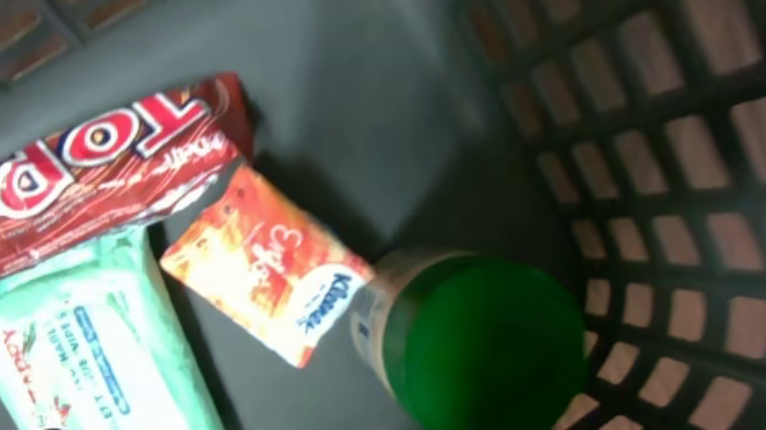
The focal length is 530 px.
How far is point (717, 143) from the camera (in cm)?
16.0
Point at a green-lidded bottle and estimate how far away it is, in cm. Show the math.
Location: (484, 347)
Opposite edges: (403, 408), (540, 270)
Span in pixels = √((540 - 403)² + (408 - 270)²) = 194 px
True span ≈ 6.4 cm
Depth = focal length · true span / span in pixels = 530 · 6.4 / 194 = 17.5 cm
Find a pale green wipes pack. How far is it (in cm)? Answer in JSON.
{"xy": [108, 386], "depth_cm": 22.0}
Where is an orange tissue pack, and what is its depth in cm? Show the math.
Location: (263, 265)
Opposite edges: (201, 215), (336, 317)
Span in pixels = √((336 - 201)² + (317 - 215)²) = 169 px
True span ≈ 6.9 cm
Depth = focal length · true span / span in pixels = 530 · 6.9 / 169 = 21.6 cm
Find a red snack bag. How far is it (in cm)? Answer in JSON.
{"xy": [26, 192], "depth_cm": 20.1}
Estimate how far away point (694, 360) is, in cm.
19.3
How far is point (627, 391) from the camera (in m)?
0.210
